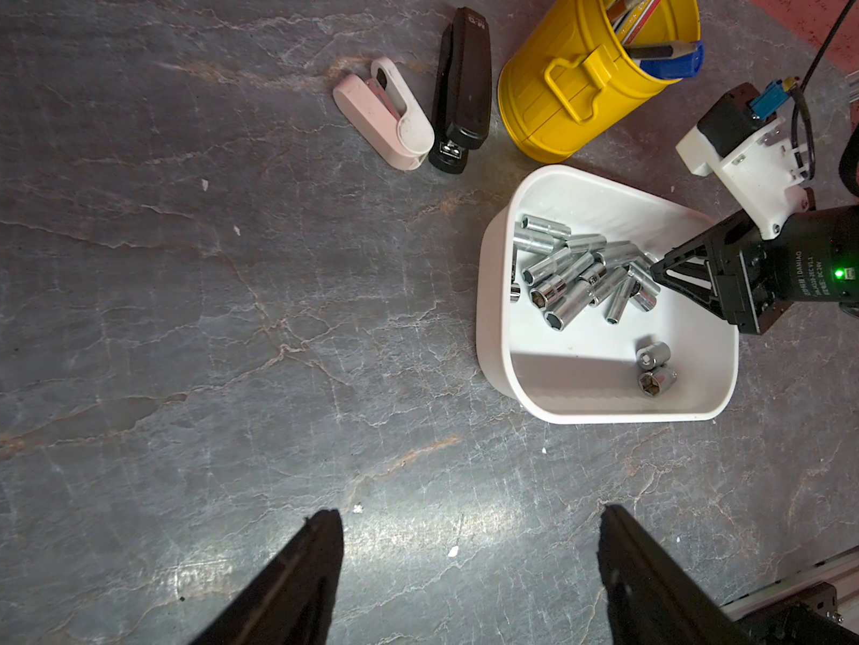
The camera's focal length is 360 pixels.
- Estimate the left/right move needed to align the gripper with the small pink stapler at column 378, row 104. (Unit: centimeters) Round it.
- Approximately 6 cm left.
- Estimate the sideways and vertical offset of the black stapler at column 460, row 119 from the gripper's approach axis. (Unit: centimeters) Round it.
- Shift 1 cm left and 9 cm up.
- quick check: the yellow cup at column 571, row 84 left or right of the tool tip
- Looks like right.
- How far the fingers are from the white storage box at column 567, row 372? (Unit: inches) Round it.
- The gap is 9 in.
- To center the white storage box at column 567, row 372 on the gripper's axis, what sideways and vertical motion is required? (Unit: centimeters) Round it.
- Go 9 cm right and 9 cm down.
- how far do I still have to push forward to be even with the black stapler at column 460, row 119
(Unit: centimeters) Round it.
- 21 cm in the pointing direction.
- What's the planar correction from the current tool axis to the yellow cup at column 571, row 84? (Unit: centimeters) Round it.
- Move the gripper 7 cm right and 11 cm up.
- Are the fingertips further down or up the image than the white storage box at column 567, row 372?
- In the image, the fingertips appear further down.
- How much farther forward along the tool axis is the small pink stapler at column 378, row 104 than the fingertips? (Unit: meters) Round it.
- I'd say 0.21 m.
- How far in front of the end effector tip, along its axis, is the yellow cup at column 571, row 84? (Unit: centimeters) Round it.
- About 22 cm, forward only.
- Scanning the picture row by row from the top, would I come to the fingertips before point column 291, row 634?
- Yes.
